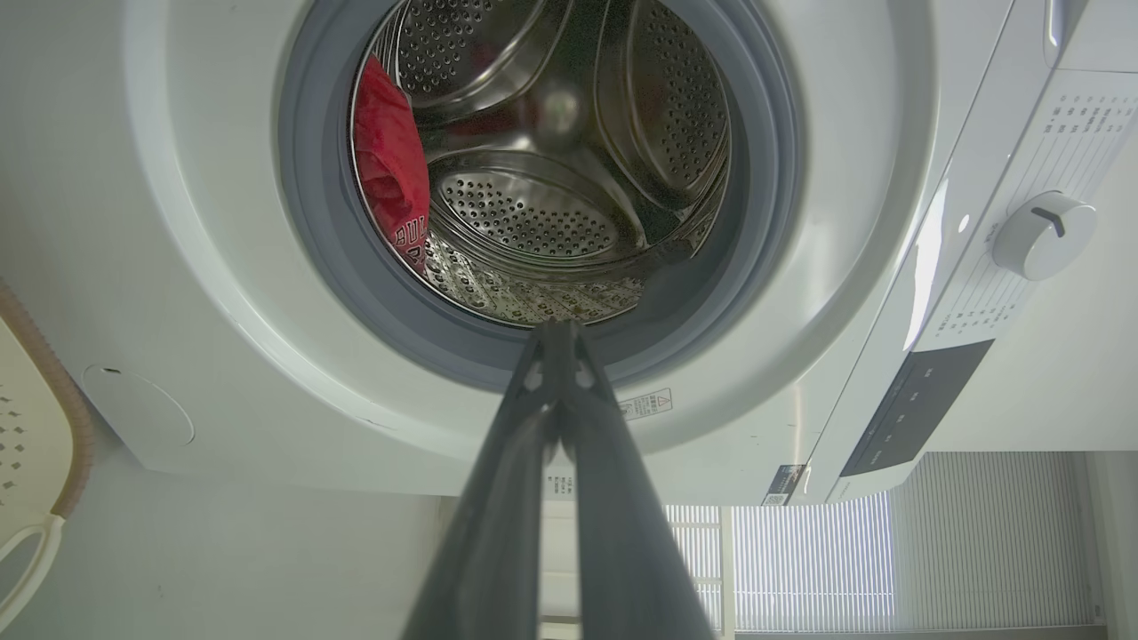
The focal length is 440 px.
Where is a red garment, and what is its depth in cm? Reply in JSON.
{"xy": [388, 145], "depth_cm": 36.5}
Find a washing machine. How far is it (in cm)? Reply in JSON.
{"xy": [765, 156], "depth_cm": 27.3}
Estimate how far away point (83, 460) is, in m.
0.306
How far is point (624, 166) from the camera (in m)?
0.649
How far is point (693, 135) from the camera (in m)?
0.604
